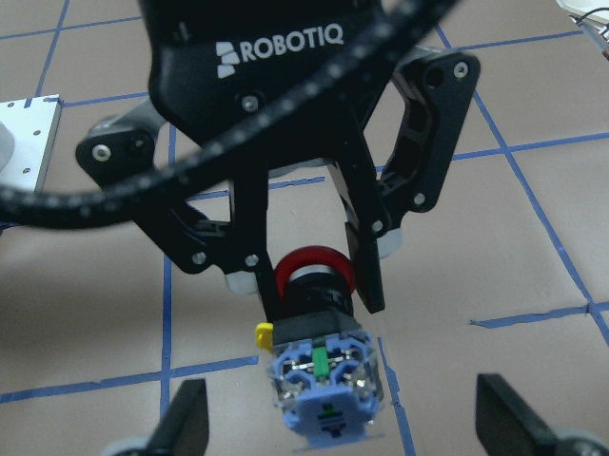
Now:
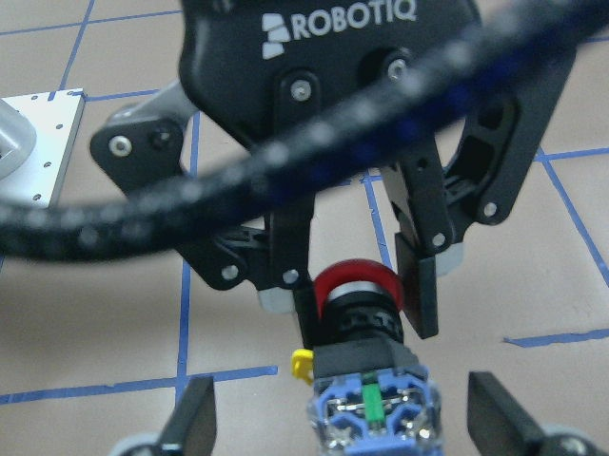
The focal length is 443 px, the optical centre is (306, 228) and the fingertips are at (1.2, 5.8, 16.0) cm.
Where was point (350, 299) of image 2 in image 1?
[306, 280]
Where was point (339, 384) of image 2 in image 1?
[293, 348]
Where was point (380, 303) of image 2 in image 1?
[332, 282]
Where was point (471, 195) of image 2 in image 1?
[404, 187]
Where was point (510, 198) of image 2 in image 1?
[436, 188]
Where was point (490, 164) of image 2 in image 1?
[418, 160]
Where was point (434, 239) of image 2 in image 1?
[373, 226]
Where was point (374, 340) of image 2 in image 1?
[324, 312]
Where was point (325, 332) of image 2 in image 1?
[286, 310]
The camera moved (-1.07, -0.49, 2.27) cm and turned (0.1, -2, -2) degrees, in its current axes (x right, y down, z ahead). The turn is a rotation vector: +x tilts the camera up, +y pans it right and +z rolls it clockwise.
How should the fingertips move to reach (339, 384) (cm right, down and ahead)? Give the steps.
In image 1: (293, 348)
Lens distortion: small
With the camera's turn undone = (293, 348) rotated by (-0.1, 2, 2) degrees = (304, 349)
Disparity in x = 304 - 339 = -35 px
Pixels from centre = 304 - 306 = -2 px
Depth = (focal length * move right - pixels from centre * move ahead) / disparity = (443 * (-1.07) - (-2) * 2.27) / (-35) = (-474.01 - (-4.54)) / (-35) = -469.47 / (-35) = 13.4 cm
Right of the camera = (x - centre x) * depth / focal length = (339 - 306) * 13.4 / 443 = 1.0 cm
Down from the camera = (y - centre y) * depth / focal length = (384 - 228) * 13.4 / 443 = 4.7 cm
From the fingertips = (right, down, depth) - fingertips = (1.0, 4.7, 13.4) - (1.2, 5.8, 16.0) = (-0.2, -1.1, -2.6) cm
Between the fingers? maybe
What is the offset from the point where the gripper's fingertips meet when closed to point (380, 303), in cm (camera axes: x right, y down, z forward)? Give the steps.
In image 1: (332, 282)
Lens distortion: small
With the camera's turn undone = (332, 282) rotated by (-0.1, 2, 2) degrees = (346, 284)
Disparity in x = 346 - 380 = -34 px
Pixels from centre = 346 - 306 = 40 px
Depth = (focal length * move right - pixels from centre * move ahead) / disparity = (443 * (-1.07) - 40 * 2.27) / (-34) = (-474.01 - 90.8) / (-34) = -564.81 / (-34) = 16.6 cm
Right of the camera = (x - centre x) * depth / focal length = (380 - 306) * 16.6 / 443 = 2.8 cm
Down from the camera = (y - centre y) * depth / focal length = (303 - 228) * 16.6 / 443 = 2.8 cm
From the fingertips = (right, down, depth) - fingertips = (2.8, 2.8, 16.6) - (1.2, 5.8, 16.0) = (1.6, -3.0, 0.6) cm
Between the fingers? no
